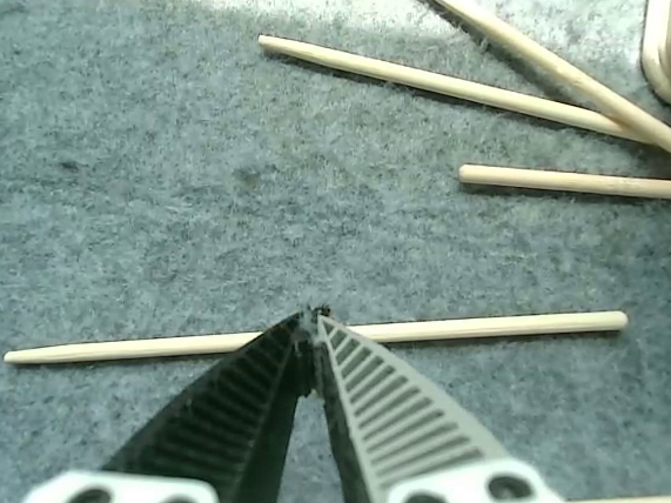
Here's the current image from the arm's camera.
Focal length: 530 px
Measured from the camera, pixel (631,279) is 6 inches away.
The distance between the lens and pixel (619,469) is 6 inches.
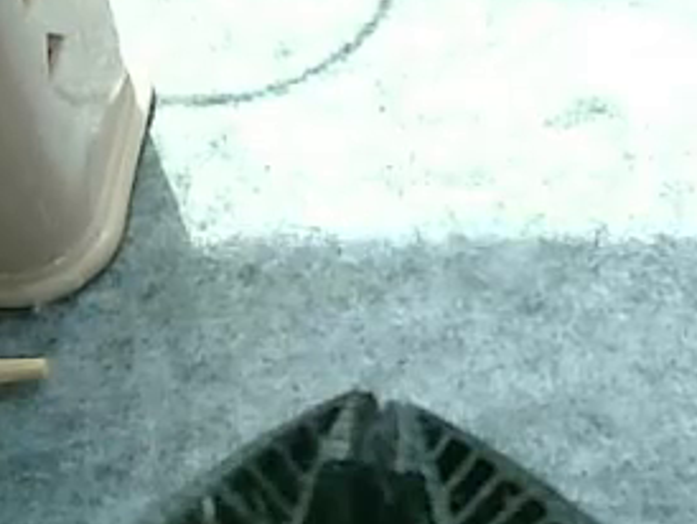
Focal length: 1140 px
Measured from the camera, pixel (95,479) is 8 inches away.
The distance between the lens and pixel (306,275) is 9 inches.
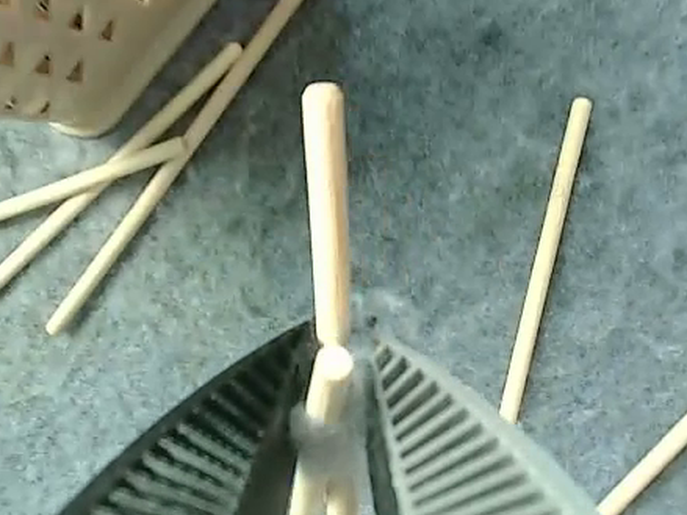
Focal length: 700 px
Measured from the camera, pixel (597,291) is 9 inches away.
The distance between the lens and pixel (205,183) is 9 inches.
